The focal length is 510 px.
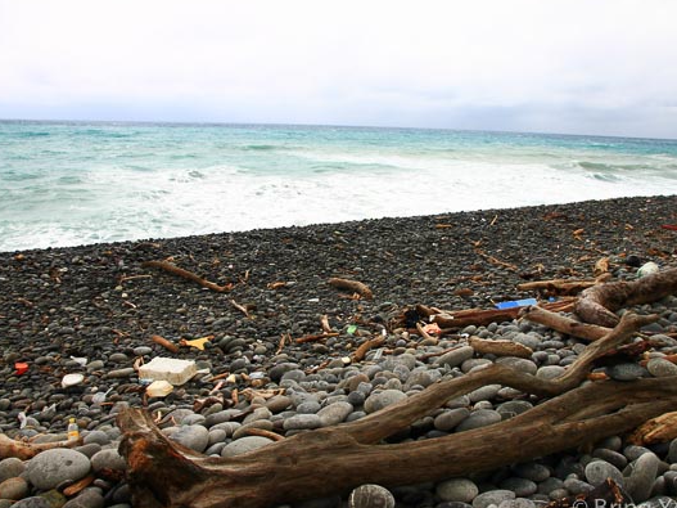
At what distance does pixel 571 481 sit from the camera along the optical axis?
1.78 m

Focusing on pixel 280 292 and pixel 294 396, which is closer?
pixel 294 396

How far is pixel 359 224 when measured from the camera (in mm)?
8333

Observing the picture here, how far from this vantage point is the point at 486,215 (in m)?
9.02

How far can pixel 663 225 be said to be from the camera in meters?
8.31

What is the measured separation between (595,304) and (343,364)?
176cm

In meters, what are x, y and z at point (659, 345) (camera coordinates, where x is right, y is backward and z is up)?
(1.80, -2.80, -0.51)

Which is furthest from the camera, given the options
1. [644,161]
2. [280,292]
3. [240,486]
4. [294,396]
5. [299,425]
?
[644,161]

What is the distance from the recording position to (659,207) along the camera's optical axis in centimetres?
991

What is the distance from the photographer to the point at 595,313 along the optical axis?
10.5ft

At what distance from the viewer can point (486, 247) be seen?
23.3 ft

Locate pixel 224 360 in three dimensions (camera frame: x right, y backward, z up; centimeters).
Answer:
(-89, -405, -84)

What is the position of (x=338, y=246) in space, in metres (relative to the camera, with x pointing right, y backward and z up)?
(0.00, -7.11, 0.11)

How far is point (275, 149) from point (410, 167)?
32.3ft

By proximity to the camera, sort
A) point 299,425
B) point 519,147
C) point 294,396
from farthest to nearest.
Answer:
point 519,147
point 294,396
point 299,425

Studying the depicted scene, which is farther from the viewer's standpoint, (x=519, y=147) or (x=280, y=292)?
(x=519, y=147)

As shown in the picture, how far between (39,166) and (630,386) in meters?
19.5

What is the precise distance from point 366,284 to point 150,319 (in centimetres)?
228

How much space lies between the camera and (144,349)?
13.8 ft

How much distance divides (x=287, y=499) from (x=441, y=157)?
26403 mm

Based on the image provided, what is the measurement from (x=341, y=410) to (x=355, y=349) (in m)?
1.67

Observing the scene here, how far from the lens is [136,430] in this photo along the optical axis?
6.01 ft
